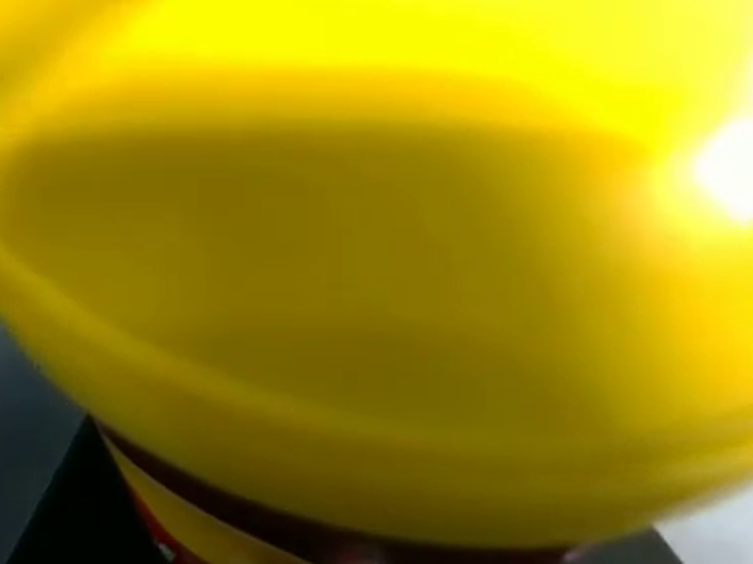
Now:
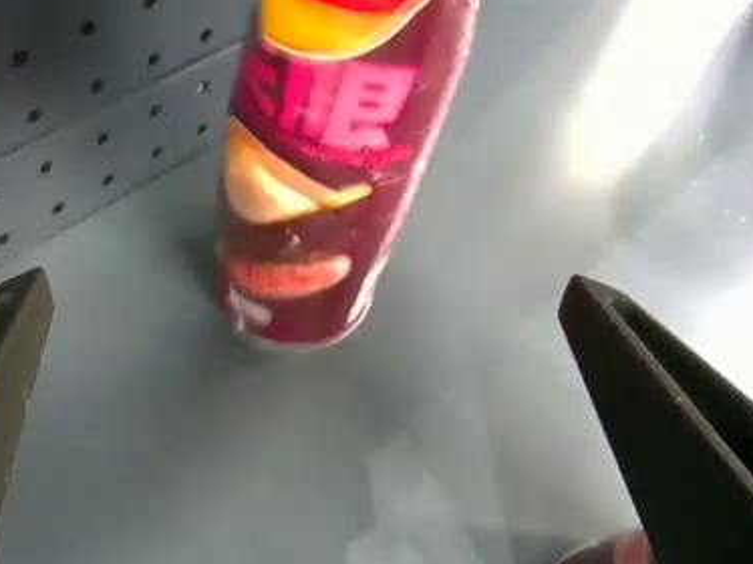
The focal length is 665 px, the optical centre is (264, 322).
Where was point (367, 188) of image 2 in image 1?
moved
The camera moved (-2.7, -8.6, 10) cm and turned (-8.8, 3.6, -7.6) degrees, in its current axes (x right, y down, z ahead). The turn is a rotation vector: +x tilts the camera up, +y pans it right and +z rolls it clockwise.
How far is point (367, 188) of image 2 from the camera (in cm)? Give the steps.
Same point in image 1: it moved, so can't triangulate
Estimated depth ≈ 18.0 cm
